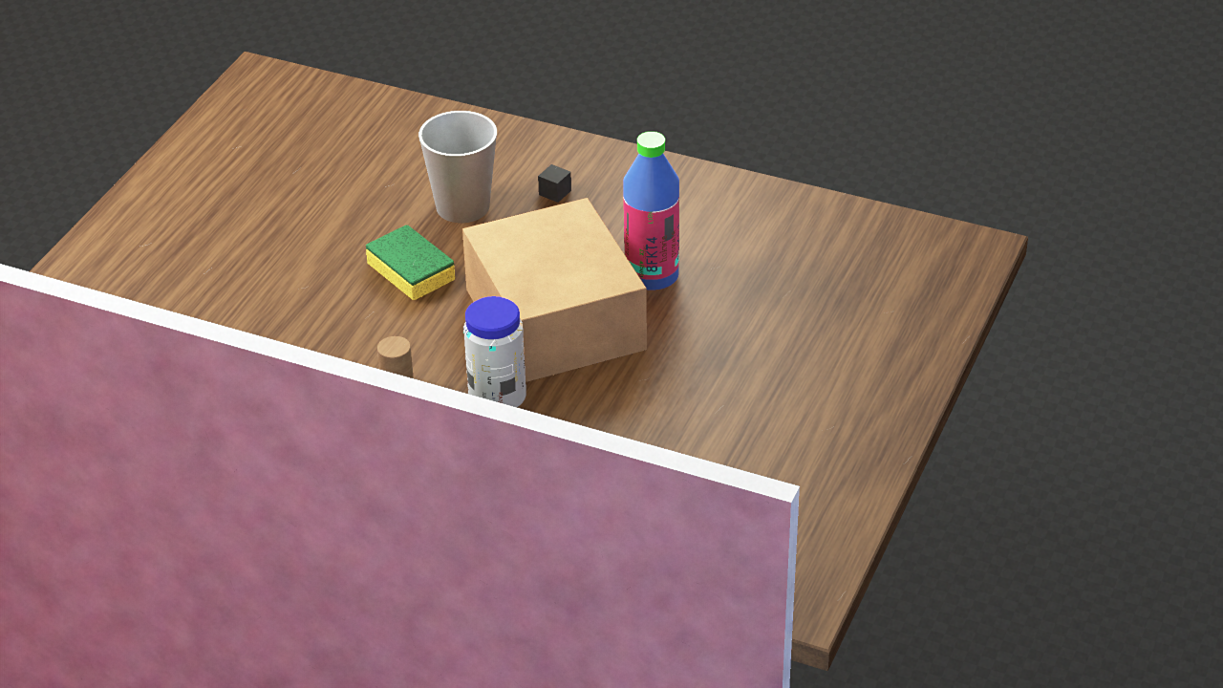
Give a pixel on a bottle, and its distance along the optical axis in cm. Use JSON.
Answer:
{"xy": [652, 214], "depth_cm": 262.4}

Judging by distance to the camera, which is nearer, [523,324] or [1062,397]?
[523,324]

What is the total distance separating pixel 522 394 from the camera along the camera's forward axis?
253.3cm

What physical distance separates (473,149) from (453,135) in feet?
0.096

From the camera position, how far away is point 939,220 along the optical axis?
2784 mm

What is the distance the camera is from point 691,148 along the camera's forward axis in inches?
161.19

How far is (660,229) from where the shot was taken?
2.639 metres

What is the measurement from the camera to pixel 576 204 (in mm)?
2670

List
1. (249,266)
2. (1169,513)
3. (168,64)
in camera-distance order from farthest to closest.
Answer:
(168,64) > (1169,513) > (249,266)

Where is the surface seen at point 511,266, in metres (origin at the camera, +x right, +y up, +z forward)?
(-0.109, 0.085, 2.588)

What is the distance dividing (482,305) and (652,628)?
52.3cm

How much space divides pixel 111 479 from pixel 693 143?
6.530 feet

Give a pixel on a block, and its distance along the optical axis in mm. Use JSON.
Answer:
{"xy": [554, 182], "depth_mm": 2805}

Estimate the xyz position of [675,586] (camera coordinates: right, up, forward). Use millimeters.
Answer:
(54, -208, 2041)

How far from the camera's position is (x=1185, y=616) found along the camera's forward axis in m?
3.244

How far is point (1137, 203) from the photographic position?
395.7cm

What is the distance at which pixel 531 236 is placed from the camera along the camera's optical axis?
2.627m

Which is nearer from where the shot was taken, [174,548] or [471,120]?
[174,548]

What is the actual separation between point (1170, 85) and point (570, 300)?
6.607 ft
